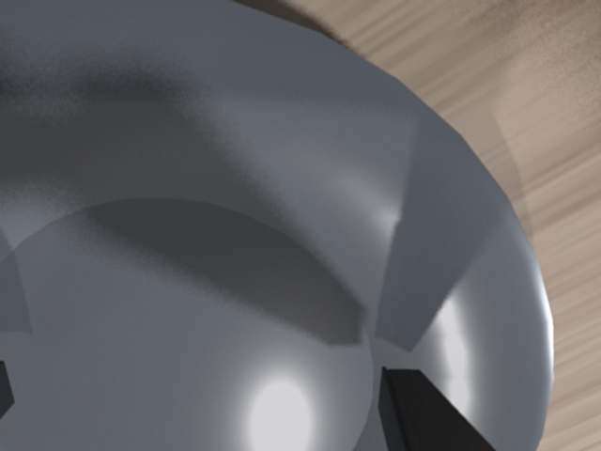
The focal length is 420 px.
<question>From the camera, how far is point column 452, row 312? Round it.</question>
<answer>10 cm</answer>
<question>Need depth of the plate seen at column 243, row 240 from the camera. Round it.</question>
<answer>10 cm</answer>
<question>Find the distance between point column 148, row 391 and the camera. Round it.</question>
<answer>11 cm</answer>
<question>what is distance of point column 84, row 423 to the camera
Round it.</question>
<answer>12 cm</answer>
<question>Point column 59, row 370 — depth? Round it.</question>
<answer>11 cm</answer>
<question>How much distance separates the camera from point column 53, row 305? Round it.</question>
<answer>10 cm</answer>
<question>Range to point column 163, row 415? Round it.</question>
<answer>11 cm</answer>
